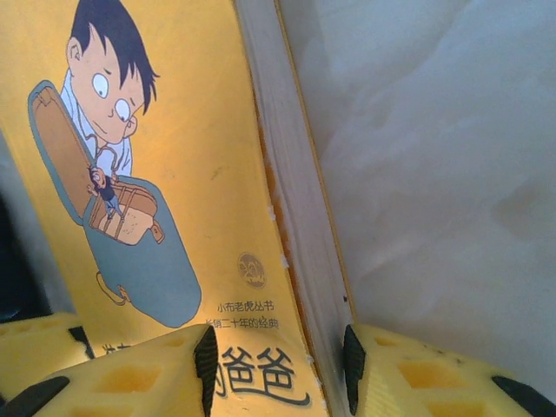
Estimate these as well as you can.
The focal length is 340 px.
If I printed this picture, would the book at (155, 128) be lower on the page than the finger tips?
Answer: no
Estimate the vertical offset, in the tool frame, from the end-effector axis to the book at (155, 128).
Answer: up by 5.3 cm
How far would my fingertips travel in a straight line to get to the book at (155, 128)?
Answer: ~6.7 cm
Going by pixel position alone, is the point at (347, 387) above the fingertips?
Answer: no
